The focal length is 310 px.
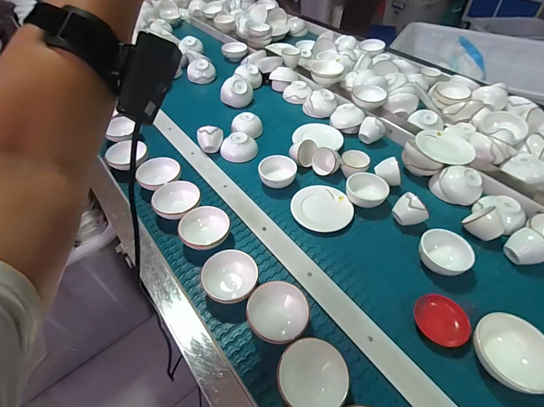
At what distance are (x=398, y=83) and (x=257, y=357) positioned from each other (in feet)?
3.172

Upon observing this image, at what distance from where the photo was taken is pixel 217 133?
0.871 meters

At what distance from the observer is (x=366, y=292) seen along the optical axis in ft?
2.010

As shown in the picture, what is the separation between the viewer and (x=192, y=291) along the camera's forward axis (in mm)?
605

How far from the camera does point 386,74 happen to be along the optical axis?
109.0 cm

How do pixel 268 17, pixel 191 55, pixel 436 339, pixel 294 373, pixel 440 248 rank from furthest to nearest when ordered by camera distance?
pixel 268 17
pixel 191 55
pixel 440 248
pixel 436 339
pixel 294 373

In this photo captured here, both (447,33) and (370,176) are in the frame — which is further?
(447,33)

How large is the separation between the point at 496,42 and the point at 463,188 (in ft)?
5.442

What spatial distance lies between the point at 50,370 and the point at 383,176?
1278 millimetres

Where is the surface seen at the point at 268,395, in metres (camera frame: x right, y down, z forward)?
(-0.005, 0.308, 0.490)

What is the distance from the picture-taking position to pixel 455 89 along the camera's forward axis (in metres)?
0.999

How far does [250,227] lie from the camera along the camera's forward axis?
716 mm

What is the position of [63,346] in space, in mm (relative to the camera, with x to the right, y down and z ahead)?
(-735, 503, 1080)

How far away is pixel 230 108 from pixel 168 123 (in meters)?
0.219

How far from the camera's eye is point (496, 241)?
2.182ft

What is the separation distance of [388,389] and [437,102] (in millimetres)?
913

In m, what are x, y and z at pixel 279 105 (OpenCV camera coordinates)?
(0.025, -0.350, 1.090)

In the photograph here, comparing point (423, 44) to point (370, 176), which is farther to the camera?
point (423, 44)

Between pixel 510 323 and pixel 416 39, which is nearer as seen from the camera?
pixel 510 323

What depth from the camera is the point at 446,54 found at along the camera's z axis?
1944 millimetres

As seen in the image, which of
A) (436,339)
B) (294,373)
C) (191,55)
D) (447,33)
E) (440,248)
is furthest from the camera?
(447,33)

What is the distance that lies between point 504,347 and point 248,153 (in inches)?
27.94

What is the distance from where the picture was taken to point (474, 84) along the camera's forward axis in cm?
100.0
